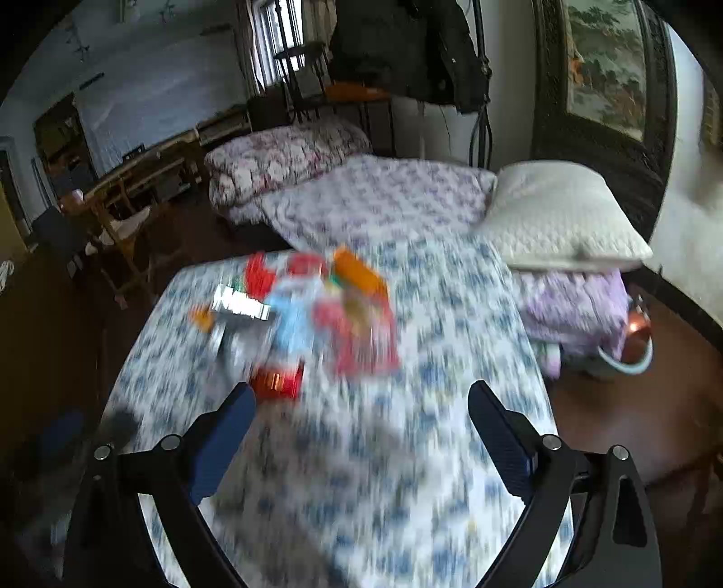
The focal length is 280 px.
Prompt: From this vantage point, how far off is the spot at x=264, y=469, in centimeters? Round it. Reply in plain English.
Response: From the viewpoint of this photo, the spot at x=264, y=469 is 18 cm away.

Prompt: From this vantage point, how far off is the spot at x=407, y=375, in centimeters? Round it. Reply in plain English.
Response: From the viewpoint of this photo, the spot at x=407, y=375 is 23 cm away.

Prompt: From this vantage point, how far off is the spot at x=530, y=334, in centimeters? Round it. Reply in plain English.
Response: From the viewpoint of this photo, the spot at x=530, y=334 is 43 cm away.

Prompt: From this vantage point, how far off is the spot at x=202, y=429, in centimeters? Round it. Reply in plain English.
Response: From the viewpoint of this photo, the spot at x=202, y=429 is 7 cm away.

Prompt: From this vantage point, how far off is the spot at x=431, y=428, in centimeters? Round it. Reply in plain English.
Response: From the viewpoint of this photo, the spot at x=431, y=428 is 19 cm away.

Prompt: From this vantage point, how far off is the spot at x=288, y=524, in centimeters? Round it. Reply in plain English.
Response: From the viewpoint of this photo, the spot at x=288, y=524 is 15 cm away.

